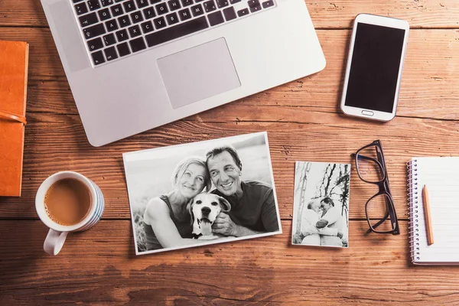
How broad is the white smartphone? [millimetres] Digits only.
76

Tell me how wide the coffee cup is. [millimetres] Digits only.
88

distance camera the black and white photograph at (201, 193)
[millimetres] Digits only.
917

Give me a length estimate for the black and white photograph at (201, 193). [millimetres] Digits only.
201

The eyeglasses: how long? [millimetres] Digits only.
128

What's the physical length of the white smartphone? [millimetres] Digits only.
143

